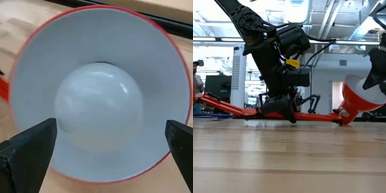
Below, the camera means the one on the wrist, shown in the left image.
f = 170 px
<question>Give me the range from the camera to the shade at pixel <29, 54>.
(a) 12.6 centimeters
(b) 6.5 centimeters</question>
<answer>(a)</answer>
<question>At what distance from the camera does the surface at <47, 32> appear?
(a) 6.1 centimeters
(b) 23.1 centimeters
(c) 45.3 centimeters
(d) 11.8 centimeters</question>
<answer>(d)</answer>
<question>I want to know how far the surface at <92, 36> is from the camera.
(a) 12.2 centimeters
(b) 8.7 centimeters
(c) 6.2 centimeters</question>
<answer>(a)</answer>
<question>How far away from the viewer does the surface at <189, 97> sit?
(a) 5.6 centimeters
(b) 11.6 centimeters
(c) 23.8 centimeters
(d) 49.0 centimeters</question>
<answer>(b)</answer>
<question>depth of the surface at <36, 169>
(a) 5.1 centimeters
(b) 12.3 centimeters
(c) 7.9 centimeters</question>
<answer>(c)</answer>
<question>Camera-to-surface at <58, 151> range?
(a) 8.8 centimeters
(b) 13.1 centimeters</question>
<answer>(b)</answer>
